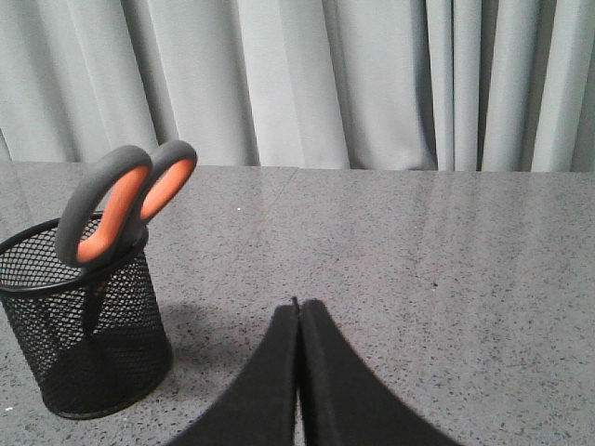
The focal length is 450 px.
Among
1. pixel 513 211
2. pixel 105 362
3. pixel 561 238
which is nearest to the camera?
pixel 105 362

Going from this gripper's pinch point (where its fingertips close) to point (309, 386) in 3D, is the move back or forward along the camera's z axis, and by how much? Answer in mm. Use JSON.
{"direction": "back", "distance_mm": 34}

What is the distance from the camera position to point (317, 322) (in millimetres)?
99

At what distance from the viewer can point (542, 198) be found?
48.7 centimetres

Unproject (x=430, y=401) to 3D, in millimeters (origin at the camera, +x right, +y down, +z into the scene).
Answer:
(75, 109, 266)

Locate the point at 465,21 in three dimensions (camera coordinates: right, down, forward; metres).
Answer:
(0.183, -0.213, 0.511)

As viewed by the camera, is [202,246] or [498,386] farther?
[202,246]

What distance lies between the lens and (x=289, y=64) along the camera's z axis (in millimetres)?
577

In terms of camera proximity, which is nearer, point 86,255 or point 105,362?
point 86,255

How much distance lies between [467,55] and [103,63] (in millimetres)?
472

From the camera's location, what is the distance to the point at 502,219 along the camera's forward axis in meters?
0.455

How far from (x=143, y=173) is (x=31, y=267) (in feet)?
0.467

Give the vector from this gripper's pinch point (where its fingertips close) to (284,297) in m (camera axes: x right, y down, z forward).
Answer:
(-0.014, 0.036, 0.247)

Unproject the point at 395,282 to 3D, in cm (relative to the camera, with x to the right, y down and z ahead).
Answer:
(7.7, 5.6, 37.3)

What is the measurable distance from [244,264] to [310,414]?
0.339m

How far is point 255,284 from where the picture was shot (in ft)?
1.259

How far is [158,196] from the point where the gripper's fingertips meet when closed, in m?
0.157

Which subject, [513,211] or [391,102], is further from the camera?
[391,102]

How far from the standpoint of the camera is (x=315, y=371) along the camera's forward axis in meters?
0.081

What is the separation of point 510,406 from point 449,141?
1.277ft

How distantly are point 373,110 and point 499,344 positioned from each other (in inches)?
15.13

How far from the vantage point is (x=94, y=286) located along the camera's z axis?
0.236m

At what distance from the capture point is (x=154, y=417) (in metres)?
0.269

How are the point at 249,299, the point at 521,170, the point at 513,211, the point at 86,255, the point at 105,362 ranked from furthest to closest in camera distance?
the point at 521,170, the point at 513,211, the point at 249,299, the point at 105,362, the point at 86,255

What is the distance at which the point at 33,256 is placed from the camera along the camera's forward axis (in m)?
0.289

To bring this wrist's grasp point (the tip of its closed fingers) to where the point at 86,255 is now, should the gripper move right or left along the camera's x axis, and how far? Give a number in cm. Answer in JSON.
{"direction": "left", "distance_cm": 10.2}

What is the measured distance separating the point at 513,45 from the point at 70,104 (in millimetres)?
628
